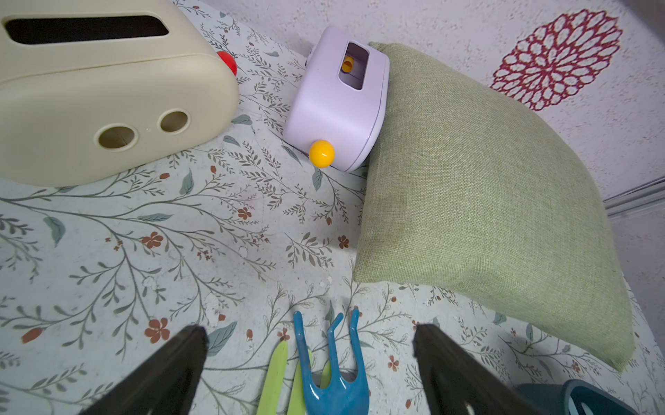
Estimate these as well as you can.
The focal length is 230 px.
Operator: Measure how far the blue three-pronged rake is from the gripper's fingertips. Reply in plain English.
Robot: The gap from the gripper tips to the blue three-pronged rake is around 16.1 cm.
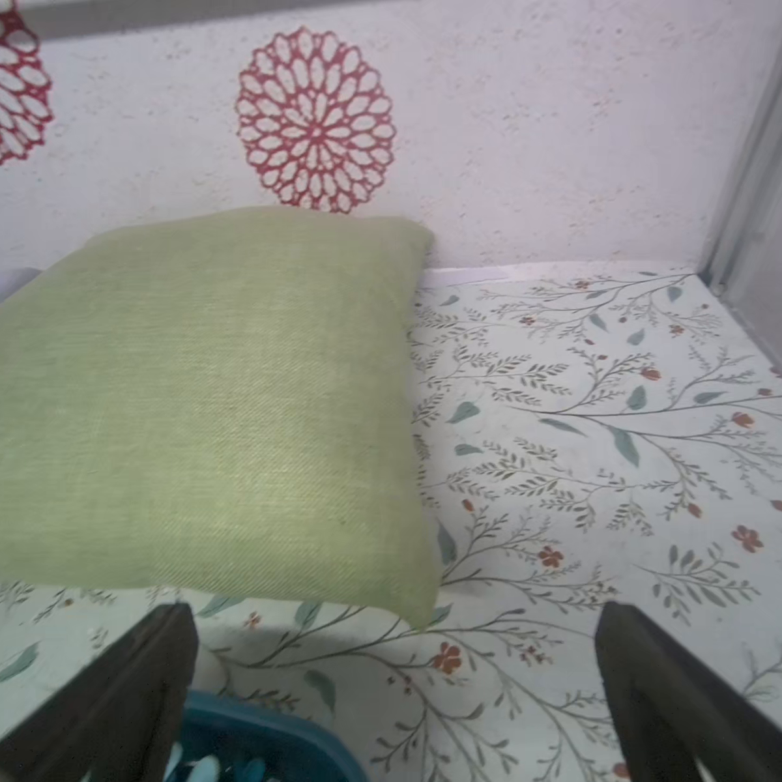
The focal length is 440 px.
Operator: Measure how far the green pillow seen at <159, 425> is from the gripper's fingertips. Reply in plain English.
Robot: The gap from the gripper tips to the green pillow seen at <159, 425> is around 19.8 cm.
